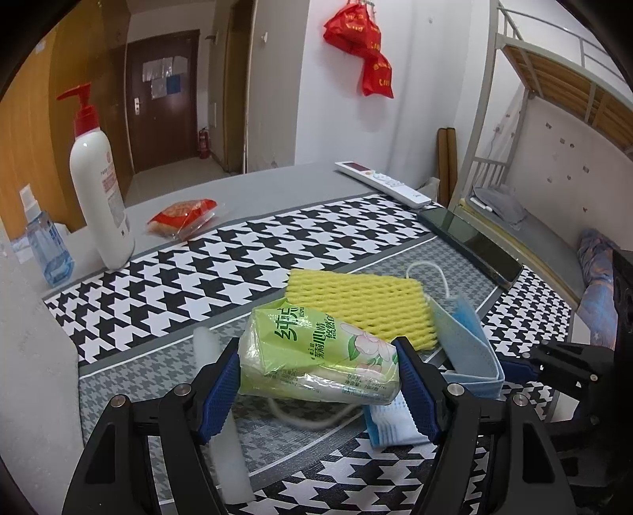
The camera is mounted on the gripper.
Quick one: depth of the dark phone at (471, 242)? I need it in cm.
About 27.2 centimetres from the camera.

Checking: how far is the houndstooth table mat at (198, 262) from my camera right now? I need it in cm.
Around 21.7 centimetres.

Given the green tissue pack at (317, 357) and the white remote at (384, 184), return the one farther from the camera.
The white remote, I'd say.

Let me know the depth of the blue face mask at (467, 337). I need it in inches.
It's roughly 5.4 inches from the lens.

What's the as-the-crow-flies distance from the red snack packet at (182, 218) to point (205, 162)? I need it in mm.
Roughly 3207 millimetres in a straight line.

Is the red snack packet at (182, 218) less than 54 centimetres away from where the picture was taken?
Yep

